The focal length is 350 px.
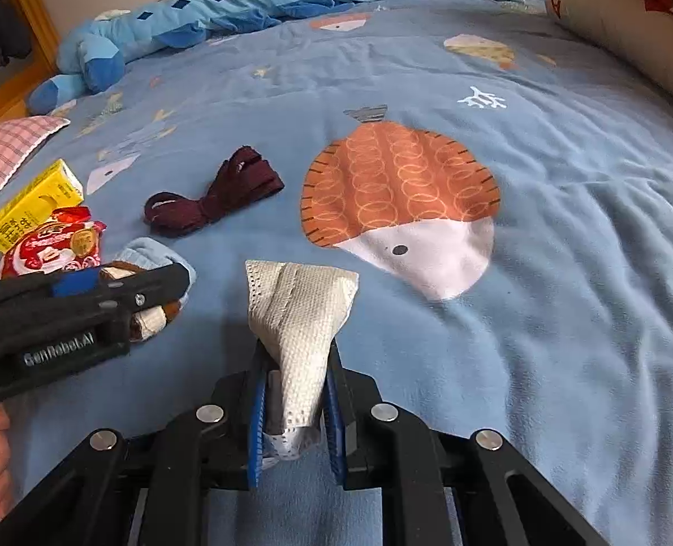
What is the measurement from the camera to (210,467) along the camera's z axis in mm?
63

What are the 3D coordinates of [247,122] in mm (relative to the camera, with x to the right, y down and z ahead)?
(-91, -159, 333)

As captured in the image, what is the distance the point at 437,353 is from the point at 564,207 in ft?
0.427

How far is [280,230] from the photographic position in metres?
0.215

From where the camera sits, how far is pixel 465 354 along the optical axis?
0.138m

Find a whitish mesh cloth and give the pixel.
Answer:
(298,311)

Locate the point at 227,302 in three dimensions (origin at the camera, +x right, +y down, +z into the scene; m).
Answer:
(-0.058, 0.016, 0.177)

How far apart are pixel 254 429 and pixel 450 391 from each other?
0.086 m

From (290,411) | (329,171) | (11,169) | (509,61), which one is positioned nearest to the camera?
(290,411)

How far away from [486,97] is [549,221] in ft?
0.590

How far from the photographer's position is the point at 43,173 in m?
0.255

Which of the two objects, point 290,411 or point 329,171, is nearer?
point 290,411

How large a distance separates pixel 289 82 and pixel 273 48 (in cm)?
23.9

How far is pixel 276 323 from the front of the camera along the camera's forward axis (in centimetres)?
10.6

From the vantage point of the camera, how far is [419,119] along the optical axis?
267 mm

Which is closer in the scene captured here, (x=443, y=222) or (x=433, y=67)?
(x=443, y=222)

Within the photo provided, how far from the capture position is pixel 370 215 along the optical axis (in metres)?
0.208

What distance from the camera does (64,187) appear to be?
0.859ft
